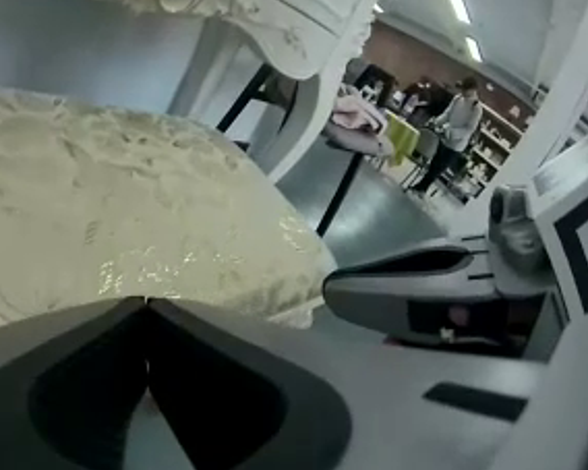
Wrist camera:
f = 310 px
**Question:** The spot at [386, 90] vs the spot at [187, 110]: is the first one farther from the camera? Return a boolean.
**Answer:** True

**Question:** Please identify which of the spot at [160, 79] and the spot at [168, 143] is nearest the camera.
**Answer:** spot at [168, 143]

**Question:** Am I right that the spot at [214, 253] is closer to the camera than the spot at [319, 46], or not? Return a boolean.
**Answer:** True

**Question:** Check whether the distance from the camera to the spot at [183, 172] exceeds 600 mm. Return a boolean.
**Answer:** False

